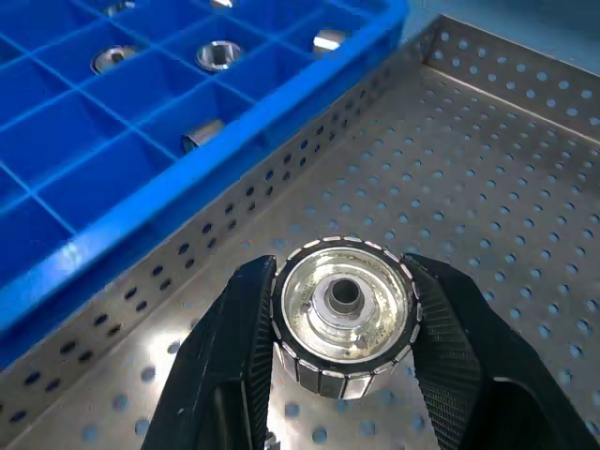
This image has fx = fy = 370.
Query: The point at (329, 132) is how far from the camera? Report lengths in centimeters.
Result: 25.0 cm
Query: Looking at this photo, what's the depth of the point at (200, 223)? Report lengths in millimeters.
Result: 183 mm
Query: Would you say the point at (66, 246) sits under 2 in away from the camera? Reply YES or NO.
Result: NO
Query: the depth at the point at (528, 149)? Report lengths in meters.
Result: 0.279 m
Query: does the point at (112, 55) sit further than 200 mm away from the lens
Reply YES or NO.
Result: YES
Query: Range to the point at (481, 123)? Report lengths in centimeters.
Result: 29.3 cm
